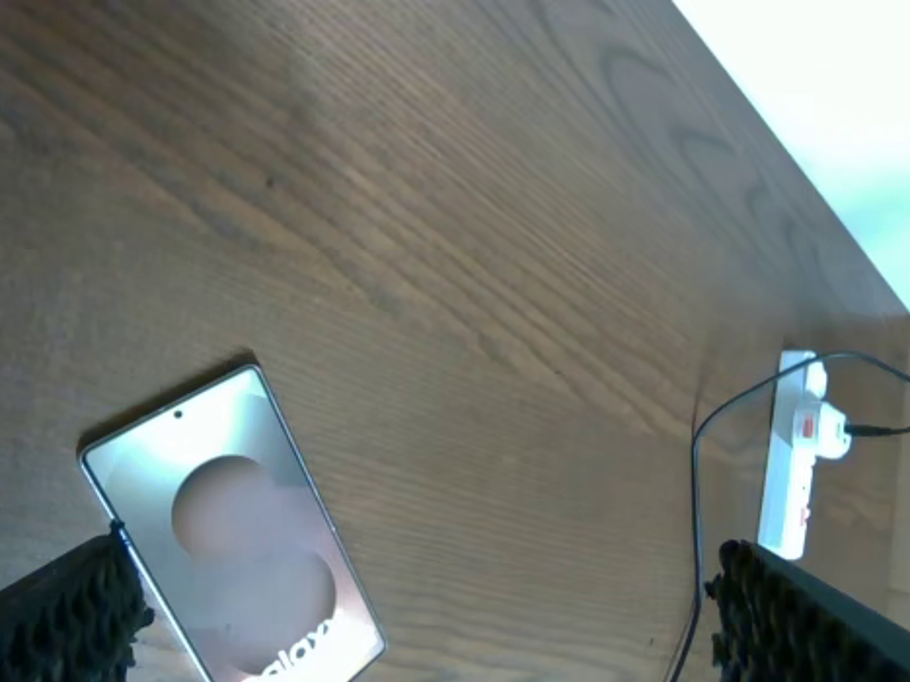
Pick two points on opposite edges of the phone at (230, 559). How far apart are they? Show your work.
Real size ≈ 7.7 cm
Edge pixels: (158, 596), (325, 512)
Size in pixels = sqrt((325 - 158)^2 + (596 - 512)^2) = 187 px
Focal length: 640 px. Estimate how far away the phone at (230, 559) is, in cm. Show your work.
Distance from the camera = focal length * real size / size in pixels = 640 * 7.7 / 187 = 26.4 cm
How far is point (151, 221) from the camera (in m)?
0.256
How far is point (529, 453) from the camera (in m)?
0.403
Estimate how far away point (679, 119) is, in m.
0.527
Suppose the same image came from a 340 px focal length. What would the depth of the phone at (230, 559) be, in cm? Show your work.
Distance from the camera = focal length * real size / size in pixels = 340 * 7.7 / 187 = 14.0 cm
